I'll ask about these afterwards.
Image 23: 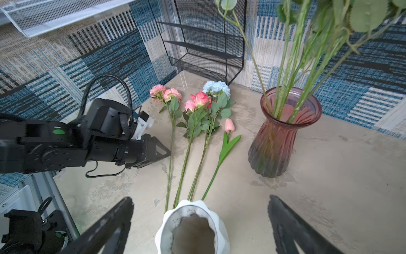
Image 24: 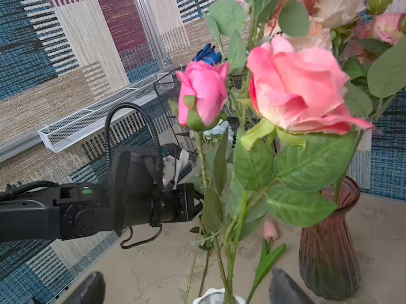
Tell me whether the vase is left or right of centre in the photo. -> right
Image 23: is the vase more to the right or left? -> right
